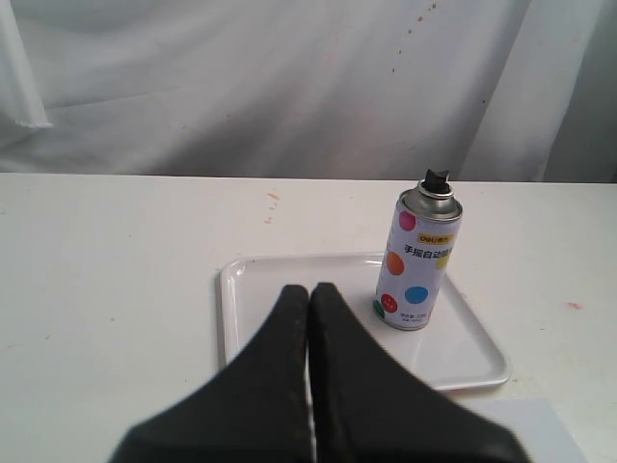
fingers to the white rimmed tray at 453,354 how far
(a) 39 cm
(b) 23 cm
(a) 39 cm
how far to the spray can at 427,212 from the fingertips
(a) 56 cm
(b) 96 cm
(c) 32 cm
(d) 19 cm
(c) 32 cm
